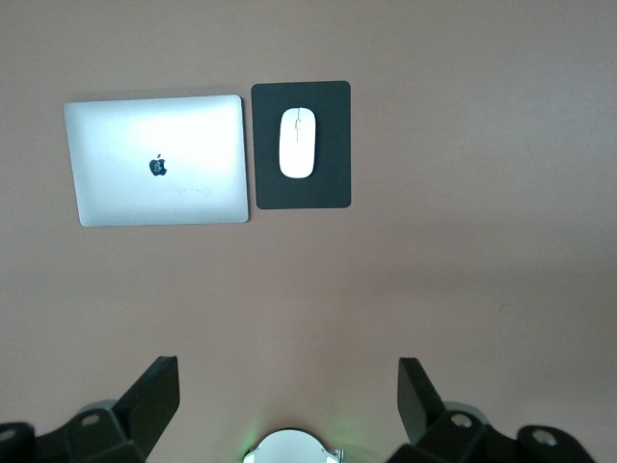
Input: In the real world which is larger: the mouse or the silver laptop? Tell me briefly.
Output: I think the silver laptop.
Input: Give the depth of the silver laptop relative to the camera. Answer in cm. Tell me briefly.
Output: I'd estimate 64 centimeters.
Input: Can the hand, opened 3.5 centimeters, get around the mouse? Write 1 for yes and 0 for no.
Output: 0
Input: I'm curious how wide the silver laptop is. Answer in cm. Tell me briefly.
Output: Around 21 centimeters, I'd say.
